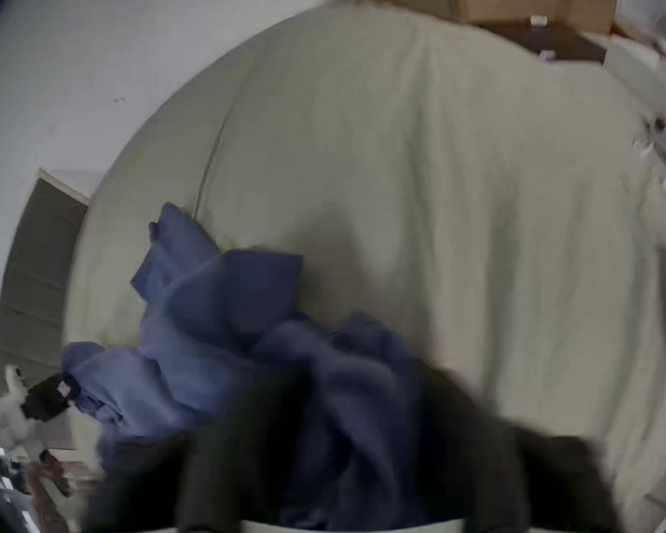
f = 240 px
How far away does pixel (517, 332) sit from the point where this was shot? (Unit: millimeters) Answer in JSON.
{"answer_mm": 101}
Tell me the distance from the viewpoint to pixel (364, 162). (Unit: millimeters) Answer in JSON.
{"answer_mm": 167}
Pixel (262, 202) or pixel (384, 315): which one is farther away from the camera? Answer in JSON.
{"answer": "pixel (262, 202)"}
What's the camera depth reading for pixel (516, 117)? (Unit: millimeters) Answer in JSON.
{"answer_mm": 135}
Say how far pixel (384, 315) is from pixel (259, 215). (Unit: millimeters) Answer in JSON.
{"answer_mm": 123}
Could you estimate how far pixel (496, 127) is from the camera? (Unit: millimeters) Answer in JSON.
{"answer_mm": 139}
